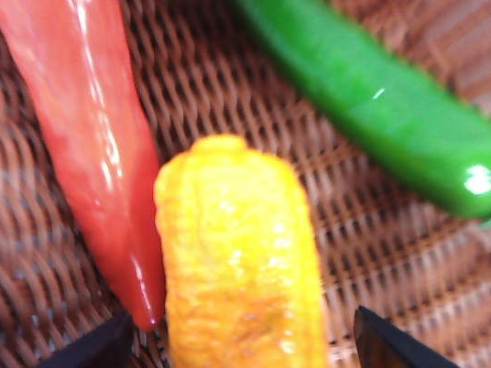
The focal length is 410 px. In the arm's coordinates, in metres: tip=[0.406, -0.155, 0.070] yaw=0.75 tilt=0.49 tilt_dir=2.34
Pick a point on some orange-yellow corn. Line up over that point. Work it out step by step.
Orange-yellow corn: pixel (239, 303)
Where the gripper would land: (248, 320)
Error right in the picture ≈ -0.002 m
Error up in the picture ≈ 0.006 m
Picture right, in the arm's axes = (cos(yaw), sin(yaw)) = (cos(0.75), sin(0.75)) = (0.732, 0.682)
Picture up, in the arm's axes = (-sin(yaw), cos(yaw)) = (-0.682, 0.732)
Move = error right * picture right + error up * picture up = -0.002 * (0.732, 0.682) + 0.006 * (-0.682, 0.732) = (-0.006, 0.003) m
Target = tip + move = (0.406, -0.155) + (-0.006, 0.003) = (0.400, -0.152) m
Distance to move = sqrt((-0.006)^2 + 0.003^2) = 0.007 m
Lined up before moving (within 0.02 m)? 0.007 < 0.02, so yes
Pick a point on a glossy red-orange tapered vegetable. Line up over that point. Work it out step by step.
Glossy red-orange tapered vegetable: pixel (92, 147)
Where the gripper would land: (248, 320)
Error right in the picture ≈ -0.048 m
Error up in the picture ≈ 0.054 m
Picture right, in the arm's axes = (cos(yaw), sin(yaw)) = (cos(0.75), sin(0.75)) = (0.732, 0.682)
Picture up, in the arm's axes = (-sin(yaw), cos(yaw)) = (-0.682, 0.732)
Move = error right * picture right + error up * picture up = -0.048 * (0.732, 0.682) + 0.054 * (-0.682, 0.732) = (-0.072, 0.007) m
Target = tip + move = (0.406, -0.155) + (-0.072, 0.007) = (0.334, -0.148) m
Distance to move = sqrt((-0.072)^2 + 0.007^2) = 0.072 m
Lined up before moving (within 0.02 m)? 0.072 >= 0.02, so no
